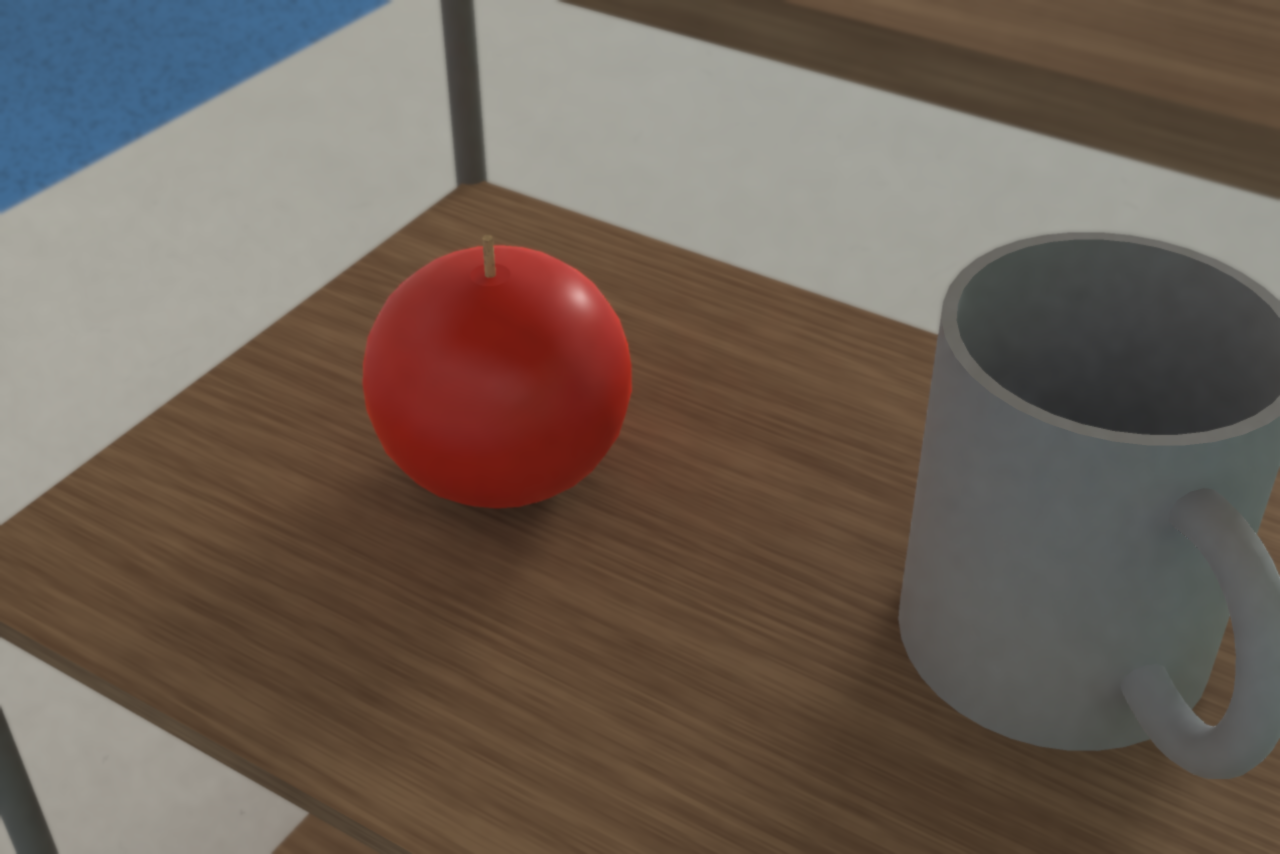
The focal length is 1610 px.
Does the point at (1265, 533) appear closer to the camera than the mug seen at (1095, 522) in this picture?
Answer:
no
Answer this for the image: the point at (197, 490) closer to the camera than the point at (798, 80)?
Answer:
yes
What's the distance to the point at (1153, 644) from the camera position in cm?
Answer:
roughly 32.3 cm
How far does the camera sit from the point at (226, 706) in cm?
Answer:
roughly 35.3 cm
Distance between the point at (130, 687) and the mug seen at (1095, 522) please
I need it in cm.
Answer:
roughly 21.0 cm
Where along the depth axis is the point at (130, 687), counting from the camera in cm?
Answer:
roughly 35.8 cm
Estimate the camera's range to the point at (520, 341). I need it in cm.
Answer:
roughly 36.4 cm
